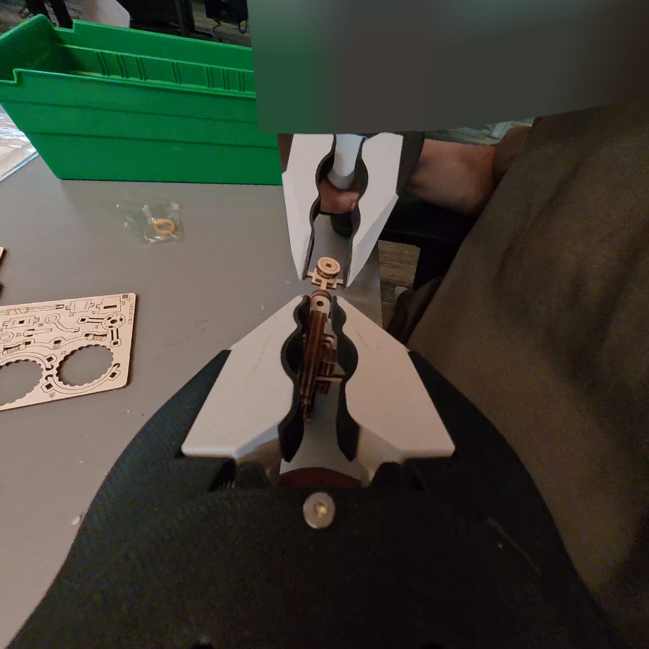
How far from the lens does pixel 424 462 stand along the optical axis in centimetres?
6.3

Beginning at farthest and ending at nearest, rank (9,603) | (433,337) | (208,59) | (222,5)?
(222,5)
(208,59)
(433,337)
(9,603)

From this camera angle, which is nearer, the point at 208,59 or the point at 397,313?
the point at 397,313

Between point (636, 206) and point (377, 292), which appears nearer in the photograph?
point (636, 206)

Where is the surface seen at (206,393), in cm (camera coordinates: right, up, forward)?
(-3.4, -2.0, 7.8)

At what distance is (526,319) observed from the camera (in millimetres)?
191

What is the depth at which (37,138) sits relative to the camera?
0.927 feet

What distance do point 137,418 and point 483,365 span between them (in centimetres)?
25.0

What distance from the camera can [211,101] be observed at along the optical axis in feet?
0.937

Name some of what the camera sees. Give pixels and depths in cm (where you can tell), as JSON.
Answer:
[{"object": "rubber ring", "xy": [158, 224]}, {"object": "layered wooden model assembly", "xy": [317, 354], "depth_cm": 14.0}, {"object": "green bin", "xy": [140, 116], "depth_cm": 28.5}]

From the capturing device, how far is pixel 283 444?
7.0 centimetres

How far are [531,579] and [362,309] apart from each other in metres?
0.239

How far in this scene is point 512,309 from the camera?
0.663ft

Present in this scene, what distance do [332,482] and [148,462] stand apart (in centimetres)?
14.6

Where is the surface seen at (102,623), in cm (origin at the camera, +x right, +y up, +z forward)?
(-3.1, -4.2, 3.8)

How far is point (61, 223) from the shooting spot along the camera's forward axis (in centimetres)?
27.7

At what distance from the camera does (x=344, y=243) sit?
1.088ft

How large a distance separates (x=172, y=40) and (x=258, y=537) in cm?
58.1
